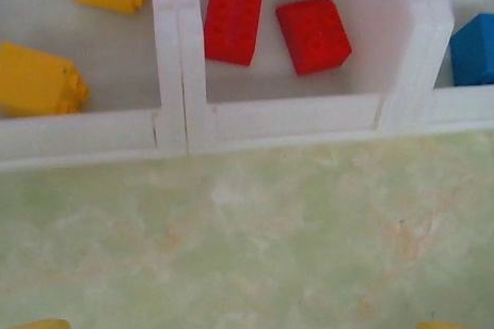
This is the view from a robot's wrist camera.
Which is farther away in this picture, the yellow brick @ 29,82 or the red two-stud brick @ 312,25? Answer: red two-stud brick
